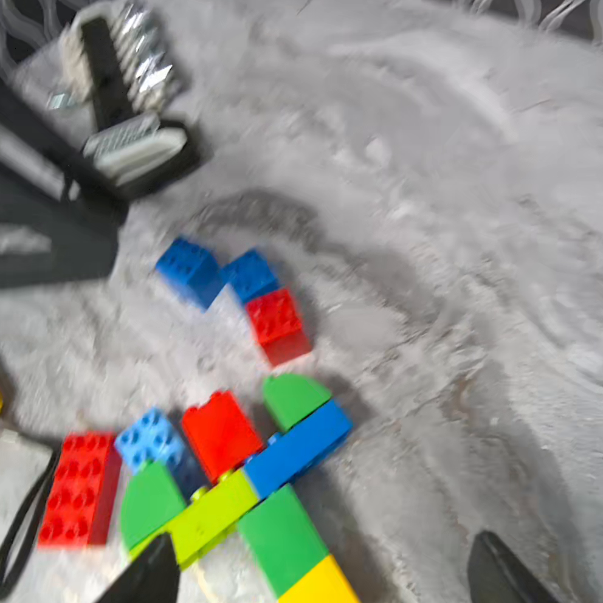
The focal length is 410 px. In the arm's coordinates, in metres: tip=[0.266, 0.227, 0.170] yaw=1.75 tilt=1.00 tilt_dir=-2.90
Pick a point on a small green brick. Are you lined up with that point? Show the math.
Small green brick: at (276, 528)
Where the gripper would land if lowered vertically: (353, 576)
Error right in the image ≈ -0.037 m
Error up in the image ≈ 0.019 m
Image right, in the arm's axes = (cos(yaw), sin(yaw)) = (cos(1.75), sin(1.75)) = (-0.178, 0.984)
Image up, in the arm's axes = (-sin(yaw), cos(yaw)) = (-0.984, -0.178)
Move = error right * image right + error up * image up = -0.037 * (-0.178, 0.984) + 0.019 * (-0.984, -0.178) = (-0.012, -0.040) m
Goal = tip + move = (0.266, 0.227) + (-0.012, -0.040) = (0.254, 0.187) m
Distance to move = sqrt((-0.012)^2 + (-0.040)^2) = 0.042 m
Lined up (within 0.02 m)? 0.042 >= 0.02, so no
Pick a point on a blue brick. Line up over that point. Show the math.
Blue brick: at (187, 265)
Where the gripper would land if lowered vertically: (353, 576)
Error right in the image ≈ -0.112 m
Error up in the image ≈ 0.178 m
Image right, in the arm's axes = (cos(yaw), sin(yaw)) = (cos(1.75), sin(1.75)) = (-0.178, 0.984)
Image up, in the arm's axes = (-sin(yaw), cos(yaw)) = (-0.984, -0.178)
Move = error right * image right + error up * image up = -0.112 * (-0.178, 0.984) + 0.178 * (-0.984, -0.178) = (-0.155, -0.142) m
Goal = tip + move = (0.266, 0.227) + (-0.155, -0.142) = (0.111, 0.085) m
Distance to move = sqrt((-0.155)^2 + (-0.142)^2) = 0.210 m
Lined up to begin with (within 0.02 m)? 0.210 >= 0.02, so no
